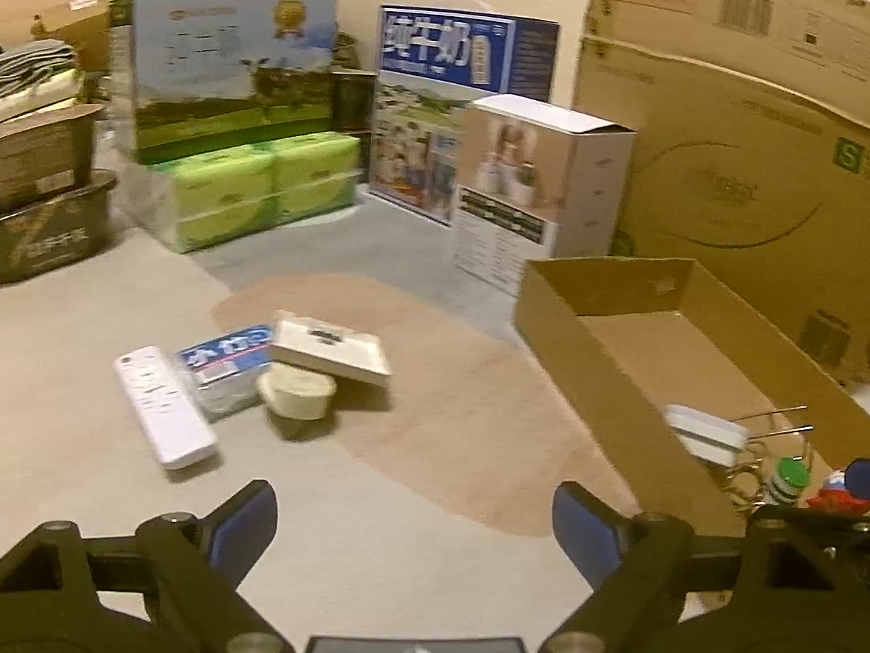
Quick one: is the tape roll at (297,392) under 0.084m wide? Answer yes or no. yes
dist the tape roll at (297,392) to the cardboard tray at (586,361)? Straight line: 0.206m.
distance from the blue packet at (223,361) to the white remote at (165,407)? Best guess: 0.054m.
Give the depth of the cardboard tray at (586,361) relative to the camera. About 0.390m.
